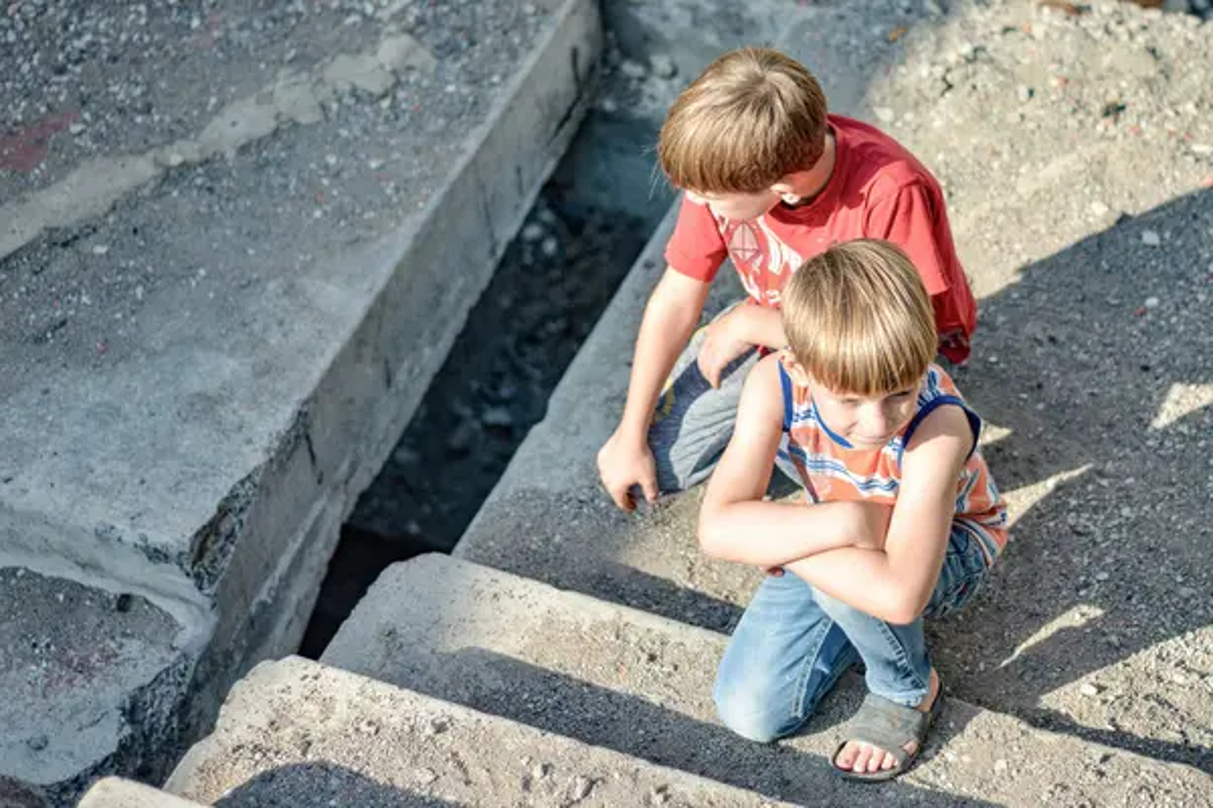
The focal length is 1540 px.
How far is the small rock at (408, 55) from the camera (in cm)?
381.6
